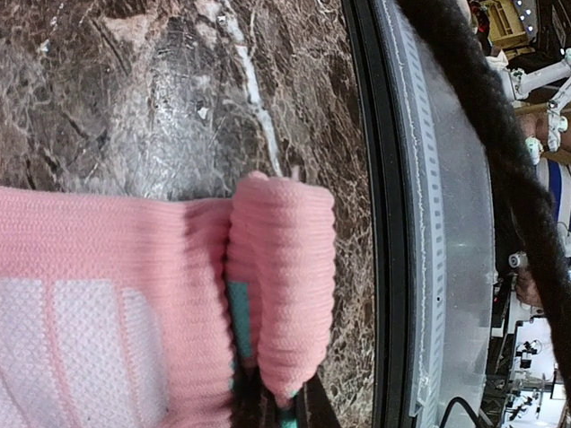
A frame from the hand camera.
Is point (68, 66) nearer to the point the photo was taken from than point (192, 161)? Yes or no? yes
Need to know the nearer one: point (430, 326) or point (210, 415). point (210, 415)
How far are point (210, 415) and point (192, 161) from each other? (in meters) 0.075 m
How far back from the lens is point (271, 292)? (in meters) 0.073 m
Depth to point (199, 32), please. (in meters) 0.091 m
